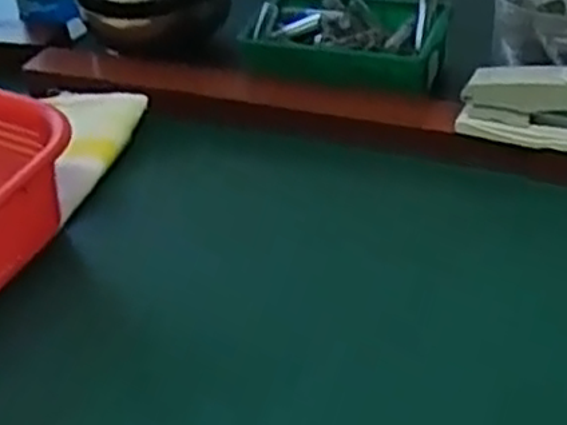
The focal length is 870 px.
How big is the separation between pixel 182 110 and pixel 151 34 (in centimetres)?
8.7

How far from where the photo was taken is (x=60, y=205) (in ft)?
1.862

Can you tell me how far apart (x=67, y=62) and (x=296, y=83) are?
18.9 cm

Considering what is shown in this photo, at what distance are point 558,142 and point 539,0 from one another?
0.139 m

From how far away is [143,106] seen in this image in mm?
642

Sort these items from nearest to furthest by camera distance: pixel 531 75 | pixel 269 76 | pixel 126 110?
pixel 531 75
pixel 126 110
pixel 269 76

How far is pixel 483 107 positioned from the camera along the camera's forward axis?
0.559 metres

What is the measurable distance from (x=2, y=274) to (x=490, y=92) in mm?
319

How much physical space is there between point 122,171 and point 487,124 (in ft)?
0.822

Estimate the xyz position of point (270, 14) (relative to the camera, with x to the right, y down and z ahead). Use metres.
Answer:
(-0.010, -0.150, 0.654)

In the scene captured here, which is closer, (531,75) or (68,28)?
(531,75)

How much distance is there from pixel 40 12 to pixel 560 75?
452mm

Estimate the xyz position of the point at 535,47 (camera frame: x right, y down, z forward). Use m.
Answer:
(0.173, -0.113, 0.596)

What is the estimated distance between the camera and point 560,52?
0.571 metres

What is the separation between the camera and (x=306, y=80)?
0.693 m

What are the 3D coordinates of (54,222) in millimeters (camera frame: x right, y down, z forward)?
(-143, 6, 542)

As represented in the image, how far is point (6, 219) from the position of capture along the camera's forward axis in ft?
1.587

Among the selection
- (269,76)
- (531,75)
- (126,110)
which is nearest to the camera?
(531,75)

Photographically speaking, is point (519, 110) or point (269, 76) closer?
point (519, 110)

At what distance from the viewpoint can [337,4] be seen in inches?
26.38

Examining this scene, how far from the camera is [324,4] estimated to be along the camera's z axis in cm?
66.7

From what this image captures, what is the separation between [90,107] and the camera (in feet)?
2.071
